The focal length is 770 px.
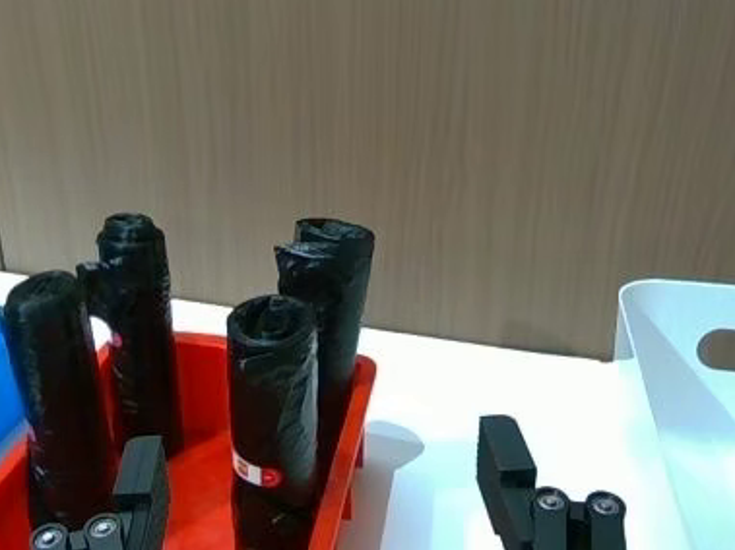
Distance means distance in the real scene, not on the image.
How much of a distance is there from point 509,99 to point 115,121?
33.3 cm

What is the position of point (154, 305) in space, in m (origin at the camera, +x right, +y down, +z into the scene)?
(-0.128, 0.018, 0.452)

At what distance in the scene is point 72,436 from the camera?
0.377 meters

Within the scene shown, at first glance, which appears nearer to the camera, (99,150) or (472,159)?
(472,159)

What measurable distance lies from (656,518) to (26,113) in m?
0.589

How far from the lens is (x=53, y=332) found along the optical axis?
1.154 feet

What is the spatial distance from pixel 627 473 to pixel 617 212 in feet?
0.691

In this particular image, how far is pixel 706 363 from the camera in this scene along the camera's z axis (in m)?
0.611

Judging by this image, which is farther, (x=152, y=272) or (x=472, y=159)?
(x=472, y=159)

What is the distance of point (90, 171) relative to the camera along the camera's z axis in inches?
26.37

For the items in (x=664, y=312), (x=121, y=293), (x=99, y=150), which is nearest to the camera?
(x=121, y=293)

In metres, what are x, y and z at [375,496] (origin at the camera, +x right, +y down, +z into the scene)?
(0.004, 0.136, 0.487)

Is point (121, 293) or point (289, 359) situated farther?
point (121, 293)

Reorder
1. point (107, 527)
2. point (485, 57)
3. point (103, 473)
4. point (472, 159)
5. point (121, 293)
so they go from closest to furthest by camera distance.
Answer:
point (107, 527), point (103, 473), point (121, 293), point (485, 57), point (472, 159)

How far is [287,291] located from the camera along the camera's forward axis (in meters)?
0.435

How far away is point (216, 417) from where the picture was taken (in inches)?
20.55

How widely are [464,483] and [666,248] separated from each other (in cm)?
23.4

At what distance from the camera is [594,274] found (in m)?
0.602

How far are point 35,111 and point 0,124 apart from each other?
4.3 centimetres

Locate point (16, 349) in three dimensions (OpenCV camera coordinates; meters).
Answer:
(-0.166, 0.035, 0.353)

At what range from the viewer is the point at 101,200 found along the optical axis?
0.680 metres

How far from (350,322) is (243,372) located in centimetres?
12.1

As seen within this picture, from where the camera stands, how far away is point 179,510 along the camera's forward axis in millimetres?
461
